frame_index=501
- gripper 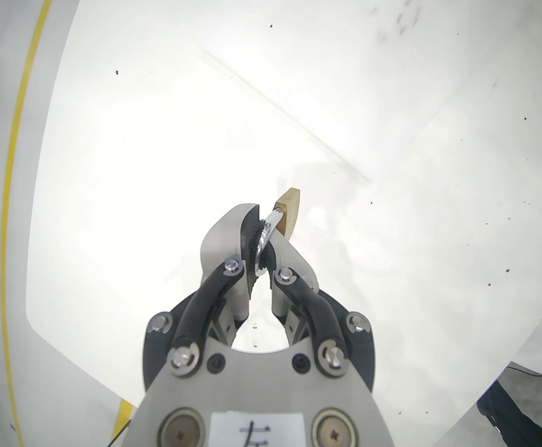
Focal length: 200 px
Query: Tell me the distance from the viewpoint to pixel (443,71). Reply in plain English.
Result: It's roughly 15.2 cm from the lens.
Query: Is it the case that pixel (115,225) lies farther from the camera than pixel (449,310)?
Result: Yes.
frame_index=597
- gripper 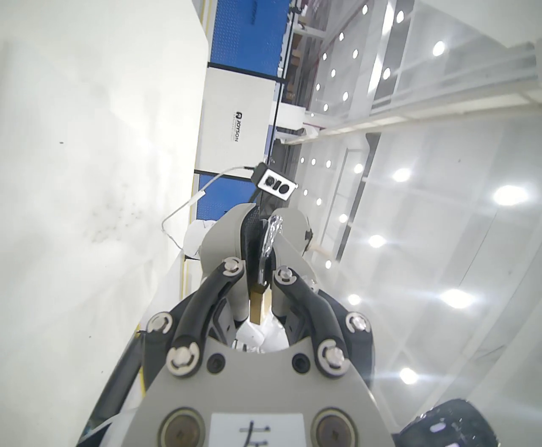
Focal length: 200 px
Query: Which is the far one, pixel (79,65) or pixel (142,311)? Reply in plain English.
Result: I think pixel (142,311).
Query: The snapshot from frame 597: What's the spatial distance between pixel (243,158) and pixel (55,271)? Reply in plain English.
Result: They're about 305.6 cm apart.
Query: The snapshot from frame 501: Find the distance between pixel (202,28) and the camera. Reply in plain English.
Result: Somewhere near 17.9 cm.
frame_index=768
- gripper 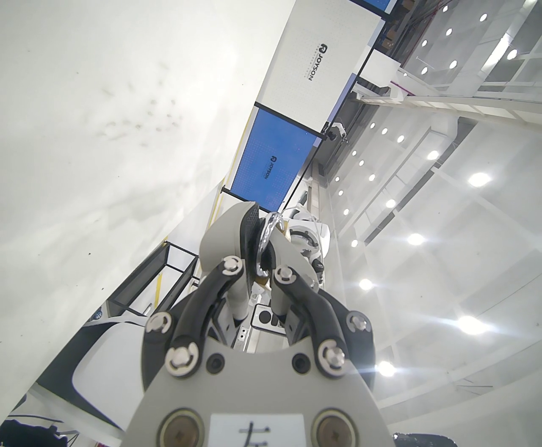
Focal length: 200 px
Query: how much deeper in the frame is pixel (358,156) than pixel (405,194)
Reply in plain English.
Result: Depth difference is 270.7 cm.
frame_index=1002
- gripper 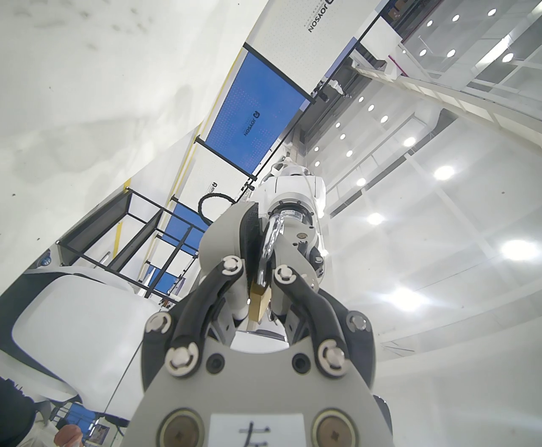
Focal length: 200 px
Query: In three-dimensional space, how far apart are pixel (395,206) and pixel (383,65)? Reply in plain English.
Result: approx 758.1 cm
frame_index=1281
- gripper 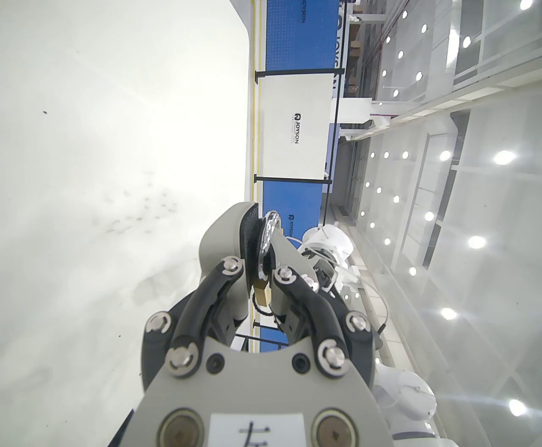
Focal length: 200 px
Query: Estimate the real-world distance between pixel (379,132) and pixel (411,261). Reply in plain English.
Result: 697.2 cm
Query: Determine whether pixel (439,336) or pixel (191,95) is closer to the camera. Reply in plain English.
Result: Pixel (191,95) is nearer the lens.
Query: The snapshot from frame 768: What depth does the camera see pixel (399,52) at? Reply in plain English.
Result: Approximately 990.4 cm.
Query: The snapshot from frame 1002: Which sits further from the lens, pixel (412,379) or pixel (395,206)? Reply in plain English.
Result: It's pixel (395,206).
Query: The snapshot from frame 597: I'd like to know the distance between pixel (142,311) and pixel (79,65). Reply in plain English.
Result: 42.1 cm or so.
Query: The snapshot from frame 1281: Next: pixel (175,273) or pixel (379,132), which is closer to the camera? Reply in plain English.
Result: It's pixel (175,273).
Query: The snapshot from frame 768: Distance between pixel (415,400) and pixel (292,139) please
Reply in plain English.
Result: Close to 939.1 cm.
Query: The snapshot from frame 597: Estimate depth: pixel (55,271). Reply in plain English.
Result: Roughly 16.3 cm.
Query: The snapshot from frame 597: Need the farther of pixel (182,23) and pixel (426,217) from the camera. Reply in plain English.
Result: The more distant is pixel (426,217).
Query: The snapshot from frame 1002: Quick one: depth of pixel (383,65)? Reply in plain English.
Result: Around 984.1 cm.
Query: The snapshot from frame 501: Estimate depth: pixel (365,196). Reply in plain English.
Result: Somewhere near 18.1 cm.
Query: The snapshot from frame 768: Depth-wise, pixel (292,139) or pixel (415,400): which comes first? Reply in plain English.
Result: It looks like pixel (292,139) is nearer.
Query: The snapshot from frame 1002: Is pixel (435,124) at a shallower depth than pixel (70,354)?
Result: No.
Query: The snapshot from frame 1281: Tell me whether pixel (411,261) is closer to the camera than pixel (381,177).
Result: Yes.
